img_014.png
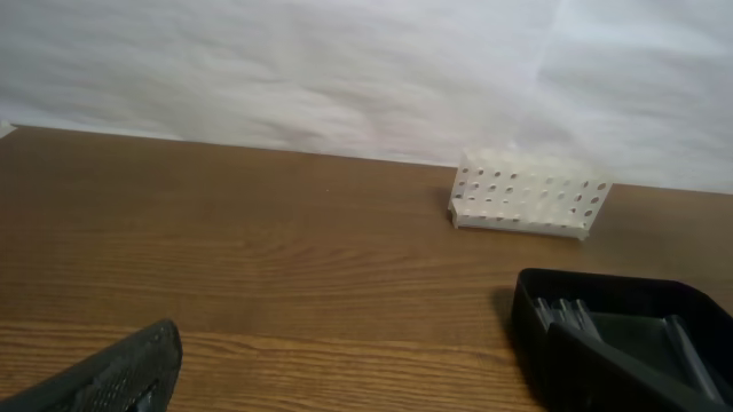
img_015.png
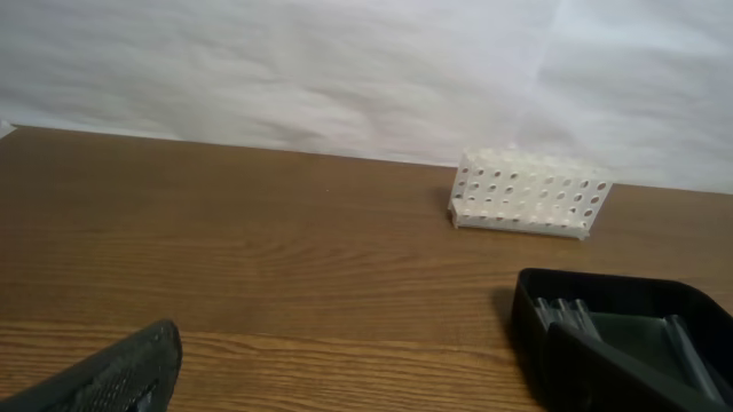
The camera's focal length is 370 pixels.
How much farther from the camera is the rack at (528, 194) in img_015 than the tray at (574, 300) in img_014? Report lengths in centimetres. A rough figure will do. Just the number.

10

